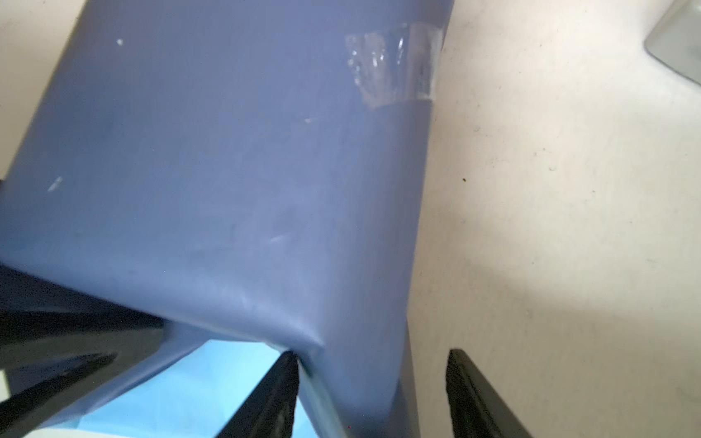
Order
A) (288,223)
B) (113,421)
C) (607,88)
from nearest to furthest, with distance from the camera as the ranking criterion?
(288,223) < (607,88) < (113,421)

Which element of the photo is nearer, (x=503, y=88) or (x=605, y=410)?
(x=605, y=410)

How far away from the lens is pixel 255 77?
8.4cm

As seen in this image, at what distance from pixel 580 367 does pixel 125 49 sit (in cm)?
19.8

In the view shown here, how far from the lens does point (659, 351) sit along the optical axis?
101mm

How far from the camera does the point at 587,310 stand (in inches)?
4.31

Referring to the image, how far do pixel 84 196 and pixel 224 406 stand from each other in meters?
0.107

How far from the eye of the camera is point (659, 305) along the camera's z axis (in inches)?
4.05

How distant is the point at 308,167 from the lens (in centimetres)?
7.8

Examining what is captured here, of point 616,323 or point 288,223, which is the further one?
point 616,323

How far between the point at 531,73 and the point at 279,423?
0.174 meters

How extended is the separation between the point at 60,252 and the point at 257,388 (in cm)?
6.7

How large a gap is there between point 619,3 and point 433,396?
0.206 metres

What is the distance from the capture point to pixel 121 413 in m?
0.156

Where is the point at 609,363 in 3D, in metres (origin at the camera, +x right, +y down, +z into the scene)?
(0.104, 0.054, 0.104)

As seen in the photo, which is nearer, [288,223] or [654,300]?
[288,223]

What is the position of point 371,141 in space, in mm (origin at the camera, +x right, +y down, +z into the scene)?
(7, -21, 79)

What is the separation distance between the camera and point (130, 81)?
91mm

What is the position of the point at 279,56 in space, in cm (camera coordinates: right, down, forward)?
(-2.1, -4.6, 8.4)

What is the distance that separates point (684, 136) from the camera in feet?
0.362

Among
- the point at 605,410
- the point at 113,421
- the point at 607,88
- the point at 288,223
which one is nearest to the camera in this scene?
the point at 288,223

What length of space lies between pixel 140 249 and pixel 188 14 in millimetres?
71

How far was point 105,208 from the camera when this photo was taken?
8.5 centimetres
